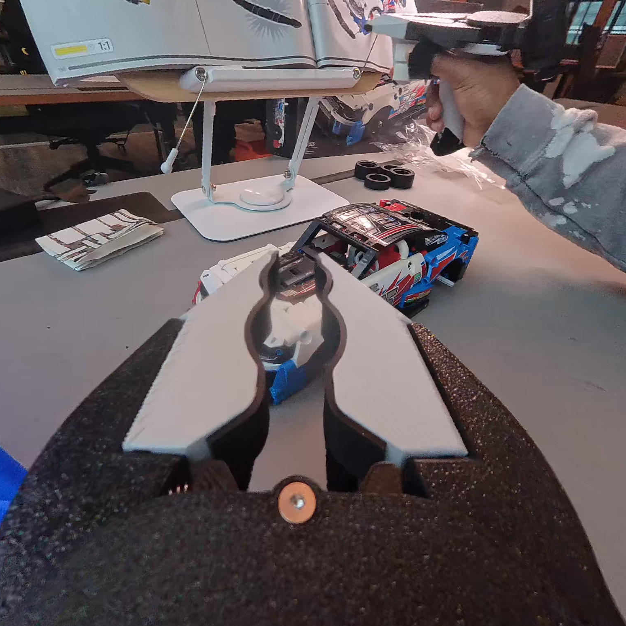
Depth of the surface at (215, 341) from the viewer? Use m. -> roughly 0.09 m
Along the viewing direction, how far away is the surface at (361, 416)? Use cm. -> roughly 7 cm
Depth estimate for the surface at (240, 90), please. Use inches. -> roughly 13 in
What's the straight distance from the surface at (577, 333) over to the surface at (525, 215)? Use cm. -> roughly 27 cm
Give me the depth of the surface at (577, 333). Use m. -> roughly 0.30 m
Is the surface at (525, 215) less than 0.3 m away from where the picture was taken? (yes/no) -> no
